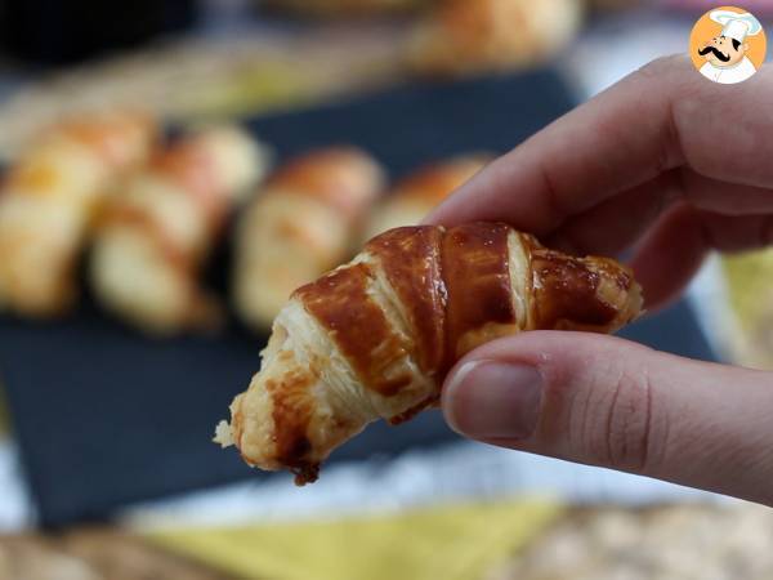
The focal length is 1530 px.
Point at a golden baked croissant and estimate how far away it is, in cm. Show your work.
Location: (409, 331)
Endpoints: (219, 424), (606, 258)
Span in pixels = sqrt((606 - 219)**2 + (424 - 258)**2) = 421 px
True span ~ 6.8 cm
Depth = focal length * true span / span in pixels = 1530 * 6.8 / 421 = 24.7 cm
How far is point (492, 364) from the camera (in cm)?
24.3
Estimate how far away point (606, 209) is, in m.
0.315
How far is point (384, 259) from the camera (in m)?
0.250
